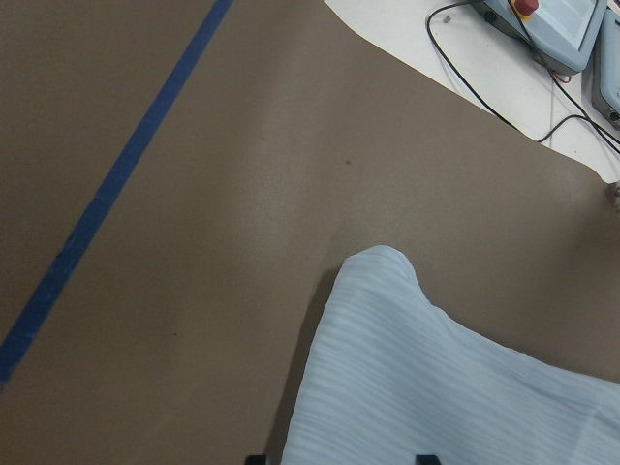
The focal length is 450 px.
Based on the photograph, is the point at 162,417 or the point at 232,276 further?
the point at 232,276

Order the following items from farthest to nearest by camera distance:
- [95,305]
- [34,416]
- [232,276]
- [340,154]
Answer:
[340,154], [232,276], [95,305], [34,416]

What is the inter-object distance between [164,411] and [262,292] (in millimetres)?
76

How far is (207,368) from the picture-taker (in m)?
0.224

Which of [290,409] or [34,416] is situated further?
[290,409]

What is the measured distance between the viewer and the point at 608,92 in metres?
0.633

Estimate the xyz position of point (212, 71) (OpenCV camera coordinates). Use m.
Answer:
(-0.062, -0.104, 0.287)

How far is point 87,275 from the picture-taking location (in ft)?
0.714

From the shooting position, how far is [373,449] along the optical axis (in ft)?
0.790

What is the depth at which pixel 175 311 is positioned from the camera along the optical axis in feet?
0.747

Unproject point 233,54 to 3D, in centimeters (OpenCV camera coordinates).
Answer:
(-5.1, -12.0, 29.8)

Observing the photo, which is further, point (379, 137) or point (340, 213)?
point (379, 137)

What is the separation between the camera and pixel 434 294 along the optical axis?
0.295 meters

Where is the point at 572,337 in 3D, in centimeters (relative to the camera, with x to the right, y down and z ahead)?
(19.1, 7.5, 32.8)

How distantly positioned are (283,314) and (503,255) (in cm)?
17.8

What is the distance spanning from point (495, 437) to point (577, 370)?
0.095 m

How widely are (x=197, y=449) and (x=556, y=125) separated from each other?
59.8 cm

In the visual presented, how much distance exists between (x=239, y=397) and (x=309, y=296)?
6.7cm

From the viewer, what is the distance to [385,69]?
1.151 feet

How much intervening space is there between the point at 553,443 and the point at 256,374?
201mm

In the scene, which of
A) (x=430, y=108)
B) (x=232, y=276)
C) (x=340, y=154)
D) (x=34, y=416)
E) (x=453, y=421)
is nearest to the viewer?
(x=34, y=416)

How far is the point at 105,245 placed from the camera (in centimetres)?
22.5

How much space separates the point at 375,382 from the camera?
25.7cm
